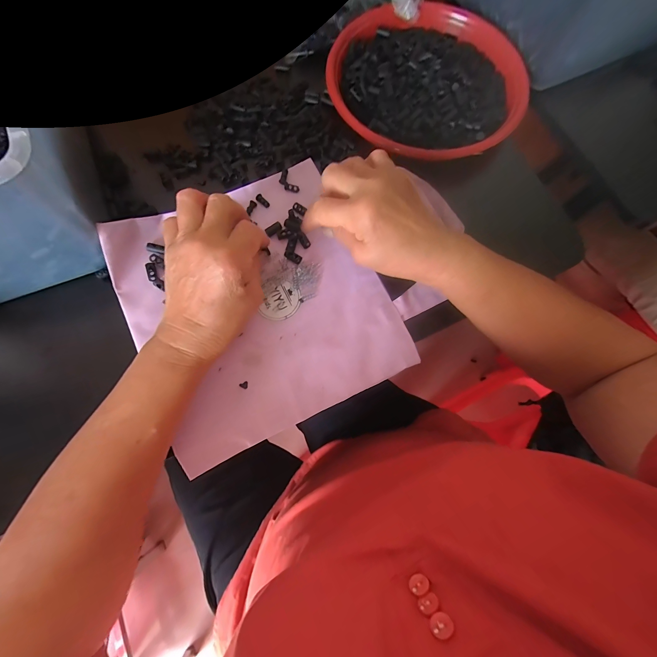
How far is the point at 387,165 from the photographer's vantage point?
0.278 meters

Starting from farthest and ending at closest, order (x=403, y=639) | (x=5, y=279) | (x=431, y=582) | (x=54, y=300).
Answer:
(x=54, y=300), (x=5, y=279), (x=431, y=582), (x=403, y=639)

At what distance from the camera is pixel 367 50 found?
0.384 m

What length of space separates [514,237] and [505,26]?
0.906 ft

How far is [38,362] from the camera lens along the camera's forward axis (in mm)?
384

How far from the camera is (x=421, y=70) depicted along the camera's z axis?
367 mm

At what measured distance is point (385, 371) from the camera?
0.983 ft

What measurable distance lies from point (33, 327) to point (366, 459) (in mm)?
430

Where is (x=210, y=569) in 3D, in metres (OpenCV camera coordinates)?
(-0.158, 0.327, 0.404)

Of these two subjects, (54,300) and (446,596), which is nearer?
(446,596)

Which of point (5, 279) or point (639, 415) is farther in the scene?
point (5, 279)

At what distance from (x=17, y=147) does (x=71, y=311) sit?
272 mm

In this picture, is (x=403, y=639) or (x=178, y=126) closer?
(x=403, y=639)

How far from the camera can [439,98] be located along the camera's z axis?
0.353 metres

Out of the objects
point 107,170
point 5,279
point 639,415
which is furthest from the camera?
point 107,170

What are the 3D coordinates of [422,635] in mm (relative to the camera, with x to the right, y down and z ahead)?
(51, 165, 158)

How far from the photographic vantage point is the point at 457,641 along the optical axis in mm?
151

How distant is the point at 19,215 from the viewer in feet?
0.739

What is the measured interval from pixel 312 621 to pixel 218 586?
299mm

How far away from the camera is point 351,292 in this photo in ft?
1.041

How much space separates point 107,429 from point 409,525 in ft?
0.713

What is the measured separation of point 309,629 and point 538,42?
61.3 cm

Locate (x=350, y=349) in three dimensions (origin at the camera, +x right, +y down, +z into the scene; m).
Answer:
(0.022, 0.021, 0.295)
